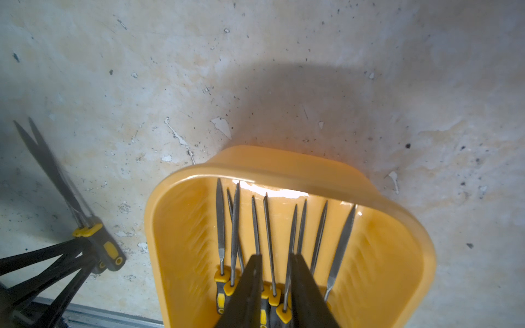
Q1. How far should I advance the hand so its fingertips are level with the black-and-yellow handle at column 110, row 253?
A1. around 8.5 centimetres

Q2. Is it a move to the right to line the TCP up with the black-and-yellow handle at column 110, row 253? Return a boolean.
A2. false

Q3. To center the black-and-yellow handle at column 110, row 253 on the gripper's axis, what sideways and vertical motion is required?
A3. 19.2 centimetres left, 10.2 centimetres down

